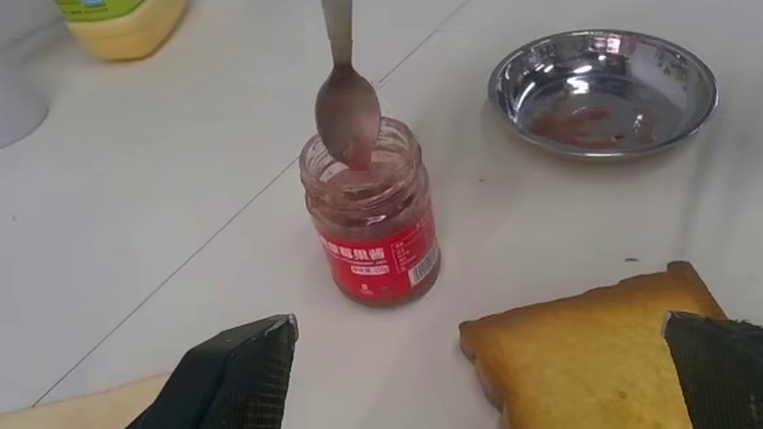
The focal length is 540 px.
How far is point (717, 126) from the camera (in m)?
0.340
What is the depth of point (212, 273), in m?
0.302
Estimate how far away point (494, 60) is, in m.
0.417
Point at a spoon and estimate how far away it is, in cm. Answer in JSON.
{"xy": [347, 103], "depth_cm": 20.8}
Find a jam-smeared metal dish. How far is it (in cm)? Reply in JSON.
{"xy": [590, 94], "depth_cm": 36.6}
